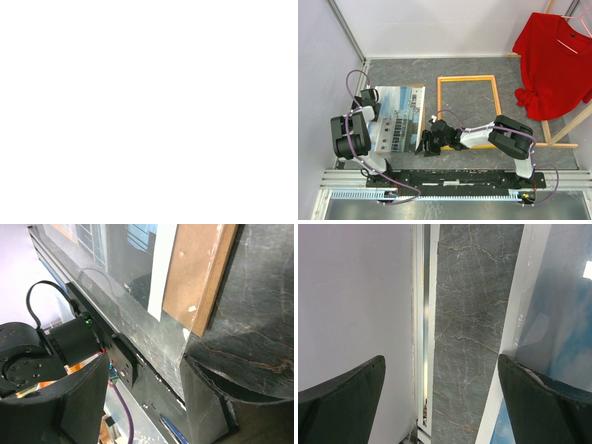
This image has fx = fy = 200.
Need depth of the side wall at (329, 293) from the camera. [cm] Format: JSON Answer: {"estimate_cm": 18.7}
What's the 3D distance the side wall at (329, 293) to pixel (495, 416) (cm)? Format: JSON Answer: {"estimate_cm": 19.1}
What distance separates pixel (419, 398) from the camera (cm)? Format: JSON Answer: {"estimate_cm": 29.7}
